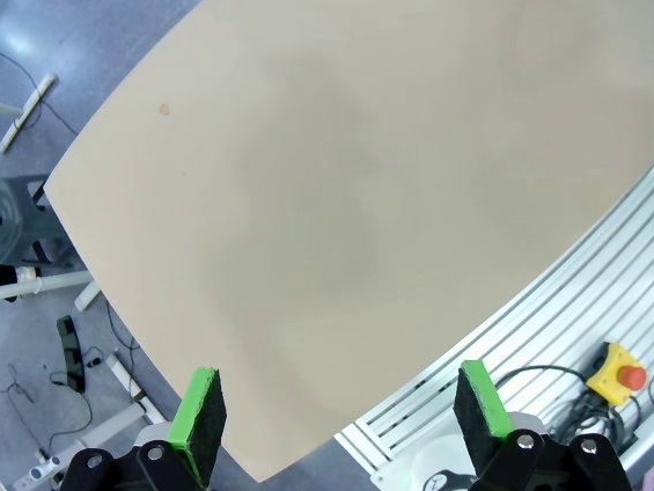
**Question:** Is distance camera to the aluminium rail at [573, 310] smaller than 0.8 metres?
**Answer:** yep

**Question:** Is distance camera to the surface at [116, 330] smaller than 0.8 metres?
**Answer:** nope

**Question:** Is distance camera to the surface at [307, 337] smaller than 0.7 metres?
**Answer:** yep

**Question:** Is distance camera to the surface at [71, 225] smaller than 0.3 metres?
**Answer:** nope

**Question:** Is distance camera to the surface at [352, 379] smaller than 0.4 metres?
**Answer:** nope

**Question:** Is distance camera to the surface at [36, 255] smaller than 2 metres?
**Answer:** yep

